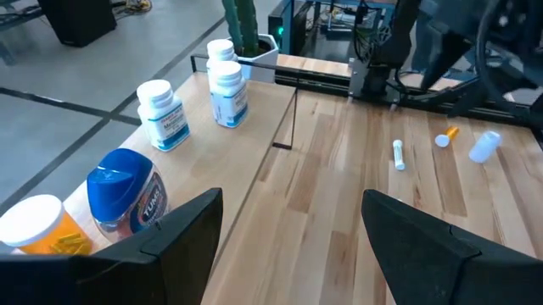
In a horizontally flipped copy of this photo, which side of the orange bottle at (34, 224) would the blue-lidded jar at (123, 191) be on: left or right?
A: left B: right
A
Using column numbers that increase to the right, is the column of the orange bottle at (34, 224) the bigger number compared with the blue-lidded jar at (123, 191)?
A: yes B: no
B
